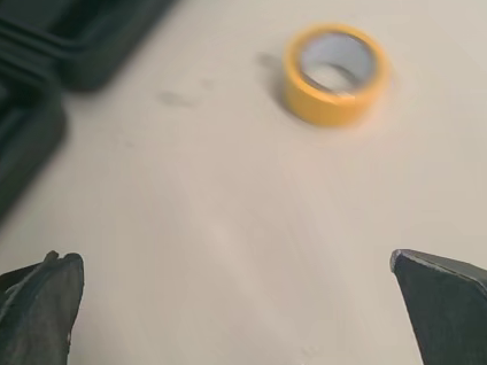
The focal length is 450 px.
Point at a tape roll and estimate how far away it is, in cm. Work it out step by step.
Pixel: (337, 67)
Opposite edges: (286, 75), (387, 75)
Size in the image = 387 - 286 = 101 px
Physical size ≈ 4.5 cm
Depth = focal length * physical size / size in the image = 450 * 4.5 / 101 = 20.0 cm
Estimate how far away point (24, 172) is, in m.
0.183
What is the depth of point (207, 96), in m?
0.212
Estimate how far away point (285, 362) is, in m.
0.156
